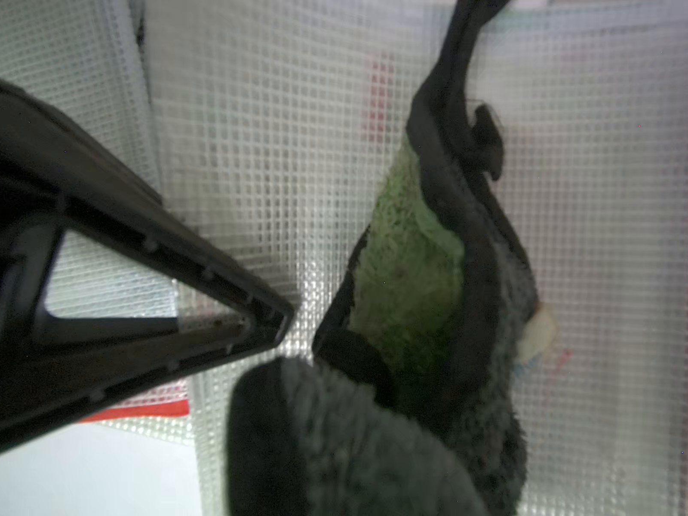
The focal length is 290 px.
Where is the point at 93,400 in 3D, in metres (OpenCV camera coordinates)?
(-0.057, 0.030, 0.070)

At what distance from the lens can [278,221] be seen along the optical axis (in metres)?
0.095

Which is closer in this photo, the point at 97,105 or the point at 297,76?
the point at 297,76

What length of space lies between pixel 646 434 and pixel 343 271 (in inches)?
4.31

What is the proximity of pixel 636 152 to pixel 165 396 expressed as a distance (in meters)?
0.179

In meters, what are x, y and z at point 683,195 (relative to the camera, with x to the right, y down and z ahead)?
(0.104, -0.018, 0.080)

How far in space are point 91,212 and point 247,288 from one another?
0.036 metres

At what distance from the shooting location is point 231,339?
0.086m

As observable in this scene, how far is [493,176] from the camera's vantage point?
8.4 centimetres

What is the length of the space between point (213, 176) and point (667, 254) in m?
0.139

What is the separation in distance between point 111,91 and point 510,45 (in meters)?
0.138

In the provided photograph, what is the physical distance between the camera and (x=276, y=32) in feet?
0.283

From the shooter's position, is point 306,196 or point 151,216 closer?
point 151,216

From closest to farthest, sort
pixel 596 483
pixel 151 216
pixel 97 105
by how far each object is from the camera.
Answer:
pixel 151 216 → pixel 596 483 → pixel 97 105

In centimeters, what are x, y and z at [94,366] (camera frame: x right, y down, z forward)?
(-5.6, 2.3, 7.0)

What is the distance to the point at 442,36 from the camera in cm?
8.9

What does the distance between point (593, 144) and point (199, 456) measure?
0.535 ft

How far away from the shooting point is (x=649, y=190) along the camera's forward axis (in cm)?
8.2

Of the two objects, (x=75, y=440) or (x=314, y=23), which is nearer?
(x=314, y=23)

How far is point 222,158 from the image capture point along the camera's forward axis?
86 mm

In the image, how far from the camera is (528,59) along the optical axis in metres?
0.086

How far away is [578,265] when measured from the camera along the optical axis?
8.7 centimetres

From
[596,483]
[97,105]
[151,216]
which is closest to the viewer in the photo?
[151,216]
